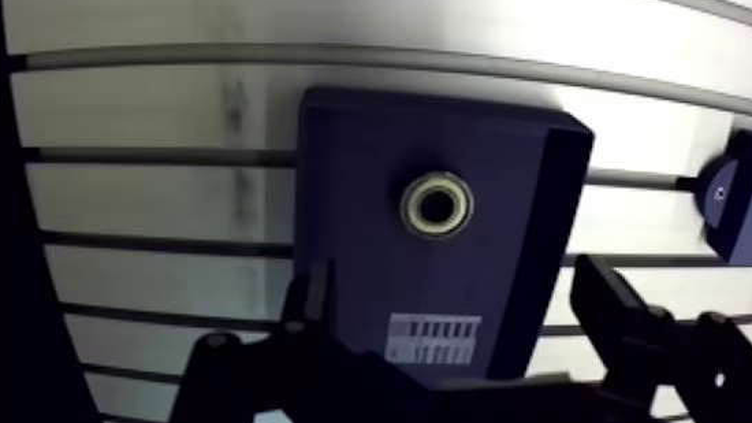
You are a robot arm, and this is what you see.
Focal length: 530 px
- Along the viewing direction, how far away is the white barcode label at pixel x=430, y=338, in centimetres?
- 28.5 cm.
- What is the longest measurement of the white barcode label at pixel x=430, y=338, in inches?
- 2.0 in.
